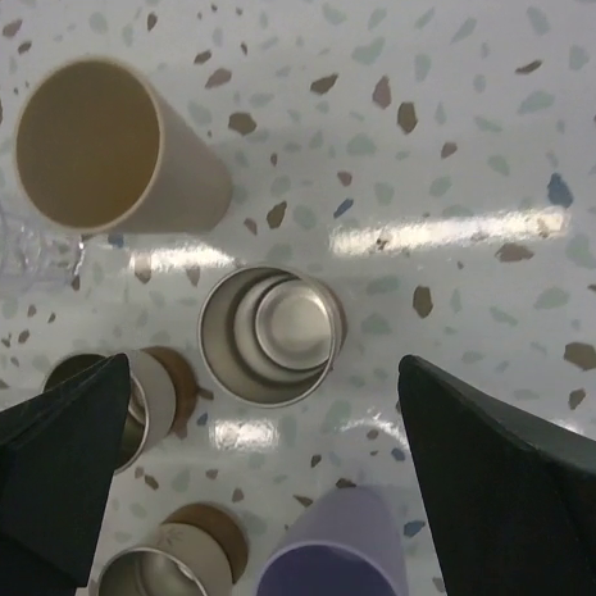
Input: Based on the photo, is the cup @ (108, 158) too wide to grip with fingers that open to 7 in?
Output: No.
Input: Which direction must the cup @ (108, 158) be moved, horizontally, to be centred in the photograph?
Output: Right.
